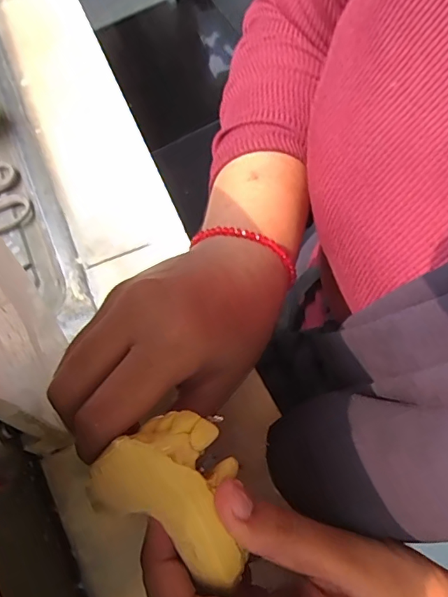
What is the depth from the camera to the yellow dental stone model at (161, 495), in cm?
16.6
